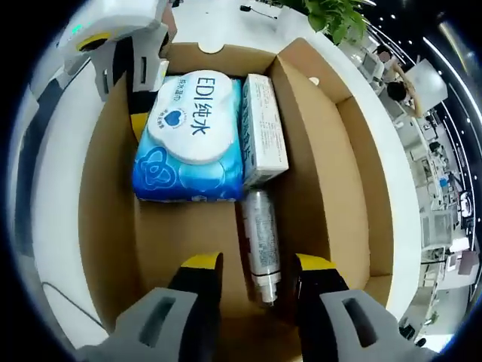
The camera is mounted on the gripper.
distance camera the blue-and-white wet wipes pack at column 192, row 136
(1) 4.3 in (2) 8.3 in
1
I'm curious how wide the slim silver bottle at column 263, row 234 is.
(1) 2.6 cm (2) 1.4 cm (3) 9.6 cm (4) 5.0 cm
1
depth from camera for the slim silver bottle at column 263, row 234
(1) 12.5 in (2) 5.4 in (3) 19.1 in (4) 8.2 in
2
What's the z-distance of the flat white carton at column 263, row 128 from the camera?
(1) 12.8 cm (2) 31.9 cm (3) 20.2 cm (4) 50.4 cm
1
